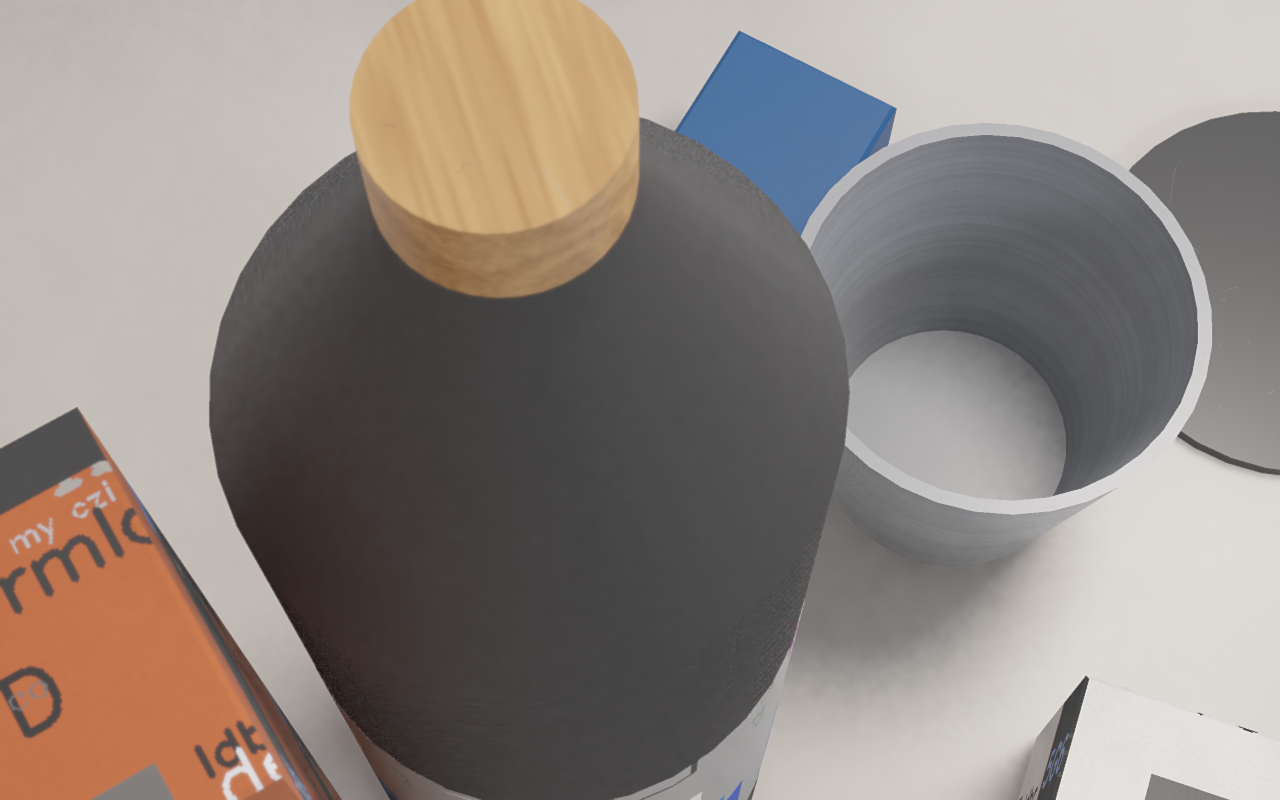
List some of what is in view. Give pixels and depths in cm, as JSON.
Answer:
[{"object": "bottle", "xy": [533, 422], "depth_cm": 25.0}]

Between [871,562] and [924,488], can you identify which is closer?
[924,488]

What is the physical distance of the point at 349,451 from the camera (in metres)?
0.26

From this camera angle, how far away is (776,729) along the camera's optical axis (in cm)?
51.5

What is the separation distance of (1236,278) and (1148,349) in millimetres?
77

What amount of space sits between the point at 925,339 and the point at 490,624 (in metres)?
0.29

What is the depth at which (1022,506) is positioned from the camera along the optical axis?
1.471ft

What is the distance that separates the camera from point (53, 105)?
1.889 feet

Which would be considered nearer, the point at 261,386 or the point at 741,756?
the point at 261,386

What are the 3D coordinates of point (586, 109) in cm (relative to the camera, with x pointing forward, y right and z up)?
(22.4, -0.6, 3.0)

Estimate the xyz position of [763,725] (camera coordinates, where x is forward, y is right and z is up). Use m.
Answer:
(0.393, 0.022, -0.059)

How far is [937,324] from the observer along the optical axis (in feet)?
1.79

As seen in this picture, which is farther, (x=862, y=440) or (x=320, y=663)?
(x=862, y=440)

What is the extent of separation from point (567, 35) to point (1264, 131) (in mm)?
384

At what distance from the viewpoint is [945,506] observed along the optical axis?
451 millimetres

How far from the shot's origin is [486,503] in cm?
25.9

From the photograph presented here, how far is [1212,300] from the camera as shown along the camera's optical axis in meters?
0.55

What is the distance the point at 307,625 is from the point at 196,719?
0.06 metres
